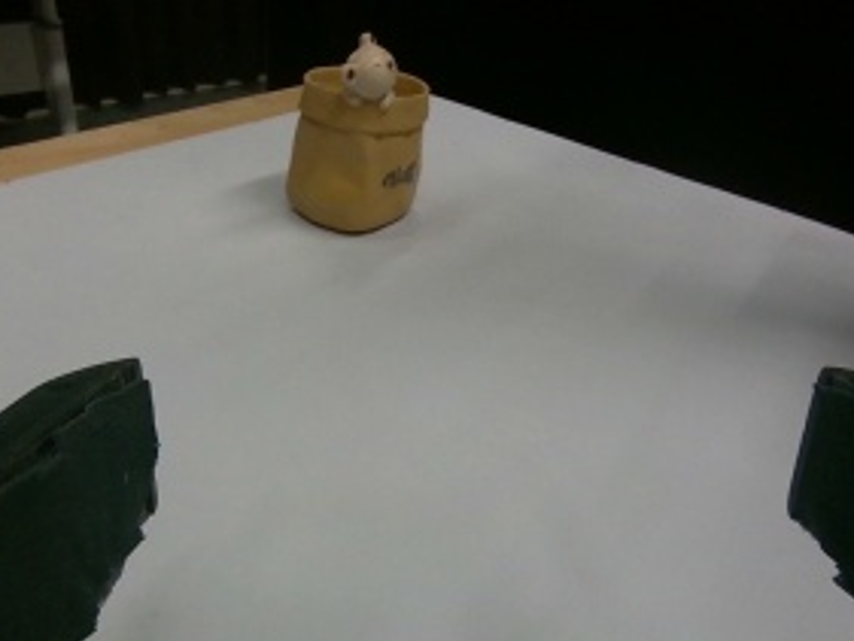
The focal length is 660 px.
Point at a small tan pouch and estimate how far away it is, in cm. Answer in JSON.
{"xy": [360, 144], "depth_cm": 36.3}
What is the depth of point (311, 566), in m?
0.21
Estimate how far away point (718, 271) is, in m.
0.42
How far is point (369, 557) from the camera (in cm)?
21.4
